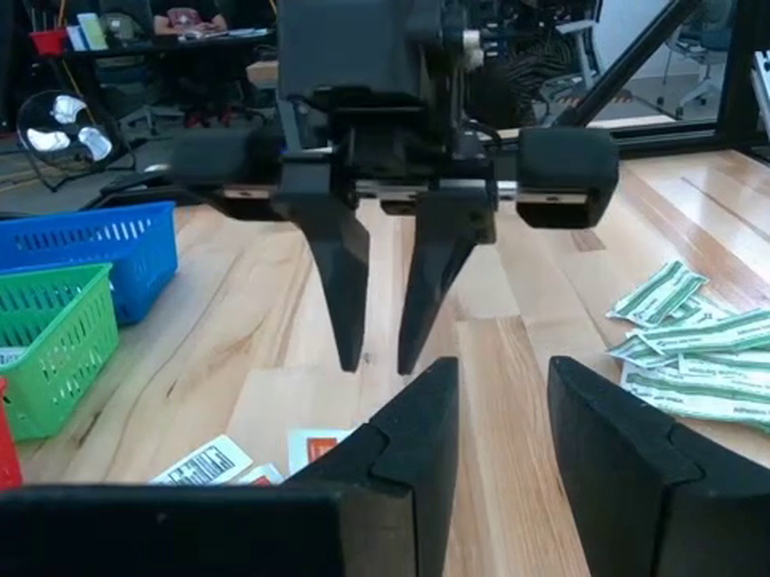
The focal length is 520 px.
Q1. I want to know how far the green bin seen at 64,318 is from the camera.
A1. 280 mm.

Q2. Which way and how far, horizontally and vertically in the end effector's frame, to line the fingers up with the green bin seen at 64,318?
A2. 226 mm to the left, 53 mm down.

